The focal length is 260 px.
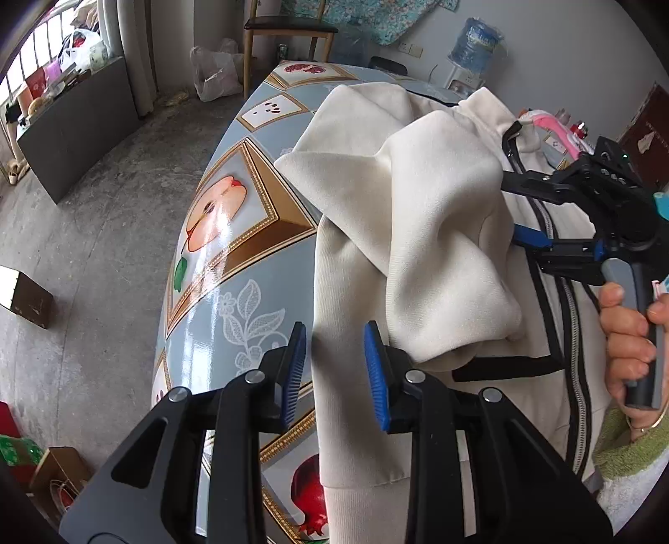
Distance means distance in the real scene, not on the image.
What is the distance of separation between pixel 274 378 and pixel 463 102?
0.436 m

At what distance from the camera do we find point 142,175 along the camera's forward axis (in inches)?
28.60

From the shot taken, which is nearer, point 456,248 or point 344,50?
point 456,248

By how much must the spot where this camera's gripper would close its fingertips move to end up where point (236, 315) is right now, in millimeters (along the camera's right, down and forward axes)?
(-55, -9, 3)

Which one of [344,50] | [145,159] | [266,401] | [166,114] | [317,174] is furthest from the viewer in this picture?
[344,50]

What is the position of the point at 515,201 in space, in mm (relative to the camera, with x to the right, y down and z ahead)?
(199, -73, 226)

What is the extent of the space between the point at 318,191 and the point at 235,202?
0.222 feet

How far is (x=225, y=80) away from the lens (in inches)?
37.87

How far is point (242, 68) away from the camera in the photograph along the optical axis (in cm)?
99.8

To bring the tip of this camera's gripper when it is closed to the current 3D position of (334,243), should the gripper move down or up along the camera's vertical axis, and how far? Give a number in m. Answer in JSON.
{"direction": "up", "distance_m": 0.050}

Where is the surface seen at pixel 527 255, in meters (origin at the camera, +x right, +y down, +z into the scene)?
(0.181, -0.012, 0.193)

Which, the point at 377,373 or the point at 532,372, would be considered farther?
the point at 532,372

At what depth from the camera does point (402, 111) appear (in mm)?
246

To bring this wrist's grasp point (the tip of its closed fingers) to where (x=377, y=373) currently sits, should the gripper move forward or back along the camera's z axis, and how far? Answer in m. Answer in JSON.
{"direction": "back", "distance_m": 0.045}

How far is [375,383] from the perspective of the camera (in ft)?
0.280

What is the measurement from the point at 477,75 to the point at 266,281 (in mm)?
1957

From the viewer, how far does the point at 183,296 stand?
0.147 m

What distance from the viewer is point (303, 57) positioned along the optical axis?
1.273m

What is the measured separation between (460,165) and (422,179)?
0.84 inches

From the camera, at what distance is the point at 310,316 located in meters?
0.136

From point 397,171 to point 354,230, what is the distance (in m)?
0.042

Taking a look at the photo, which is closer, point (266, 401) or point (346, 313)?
point (266, 401)

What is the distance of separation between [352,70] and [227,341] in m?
0.445

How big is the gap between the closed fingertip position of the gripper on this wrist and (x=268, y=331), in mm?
35

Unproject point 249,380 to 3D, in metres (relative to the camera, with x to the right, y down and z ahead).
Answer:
(-0.028, 0.037, 0.075)

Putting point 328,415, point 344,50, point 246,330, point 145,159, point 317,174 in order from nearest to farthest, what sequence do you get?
point 328,415
point 246,330
point 317,174
point 145,159
point 344,50

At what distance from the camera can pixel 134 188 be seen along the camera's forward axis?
69.4 centimetres
